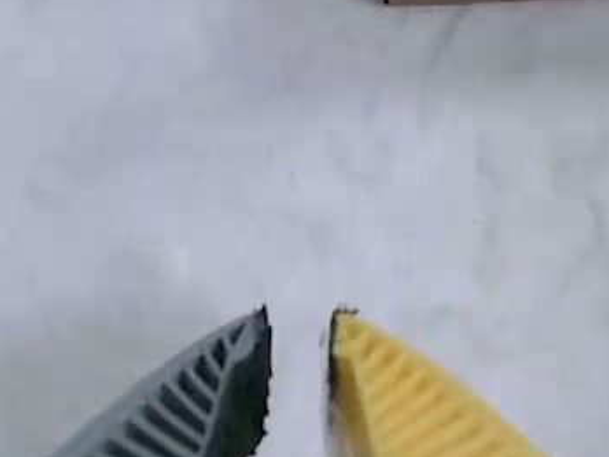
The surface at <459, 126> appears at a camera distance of 22 centimetres.
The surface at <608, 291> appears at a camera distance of 21 centimetres.
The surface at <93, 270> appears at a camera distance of 21 centimetres.
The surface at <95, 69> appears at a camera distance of 23 centimetres.
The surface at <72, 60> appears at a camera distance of 23 centimetres.
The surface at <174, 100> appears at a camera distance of 22 centimetres.
